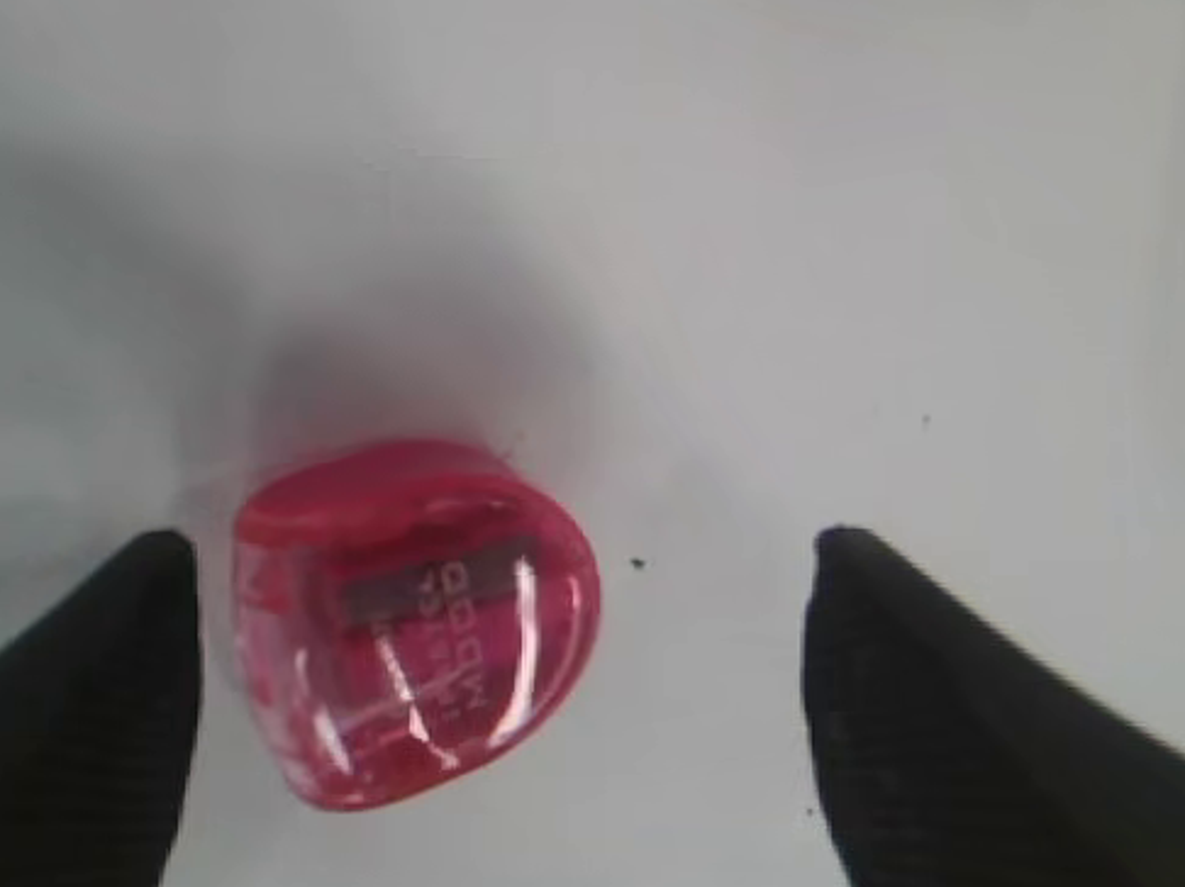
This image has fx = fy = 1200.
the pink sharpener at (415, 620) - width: 4.1 centimetres.
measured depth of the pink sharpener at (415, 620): 13.2 centimetres.
